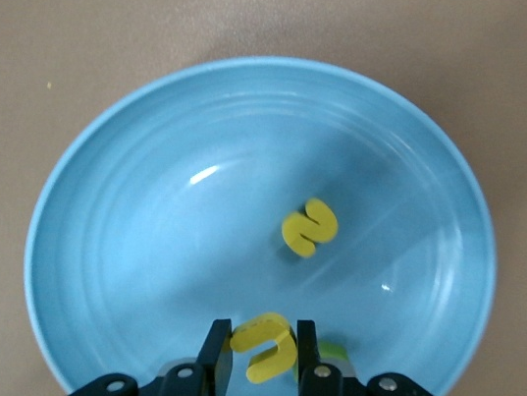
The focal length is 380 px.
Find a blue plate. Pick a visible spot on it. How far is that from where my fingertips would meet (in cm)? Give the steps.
Where the fingertips would meet: at (262, 341), depth: about 16.4 cm
Blue plate: at (117, 253), depth: about 17.0 cm
Ahead = object depth - fingertip depth = 17.0 - 16.4 = 0.6 cm
Right of the fingertips: about -6.6 cm
Down from the fingertips: about -3.8 cm
Straight-line distance = sqrt(ahead^2 + right^2 + down^2) = sqrt(0.6^2 + (-6.6)^2 + (-3.8)^2) = 7.6 cm
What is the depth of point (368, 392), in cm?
10.8
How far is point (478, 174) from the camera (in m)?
0.177
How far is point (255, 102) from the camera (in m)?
0.153
